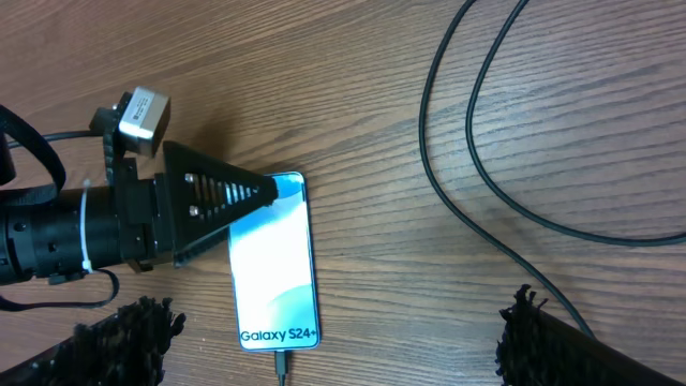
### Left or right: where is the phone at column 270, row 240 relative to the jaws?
left

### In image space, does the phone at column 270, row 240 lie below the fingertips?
no

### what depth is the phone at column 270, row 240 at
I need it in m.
0.327

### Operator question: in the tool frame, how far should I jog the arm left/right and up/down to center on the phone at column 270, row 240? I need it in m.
left by 0.067 and down by 0.107

